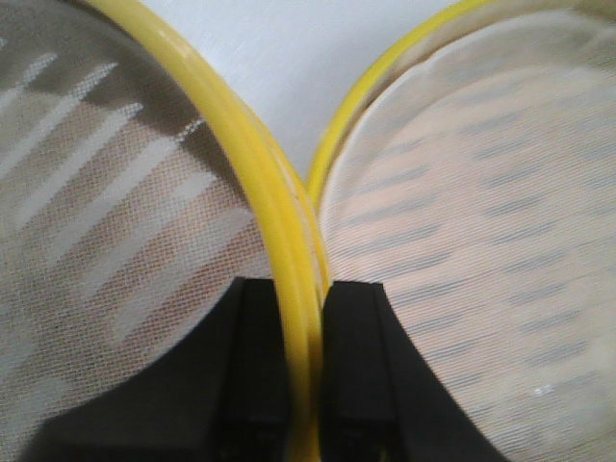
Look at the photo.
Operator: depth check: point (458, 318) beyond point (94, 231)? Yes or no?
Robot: Yes.
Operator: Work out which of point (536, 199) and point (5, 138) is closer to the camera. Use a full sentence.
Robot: In the depth comparison of point (536, 199) and point (5, 138), the closer one is point (5, 138).
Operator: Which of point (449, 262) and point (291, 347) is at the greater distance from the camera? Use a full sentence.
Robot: Given point (449, 262) and point (291, 347), the farther one from the lens is point (449, 262).
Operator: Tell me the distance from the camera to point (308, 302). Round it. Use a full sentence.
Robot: Point (308, 302) is at a depth of 0.10 metres.
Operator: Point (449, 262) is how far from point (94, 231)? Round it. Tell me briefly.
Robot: Straight-line distance, point (94, 231) to point (449, 262): 0.15 metres.
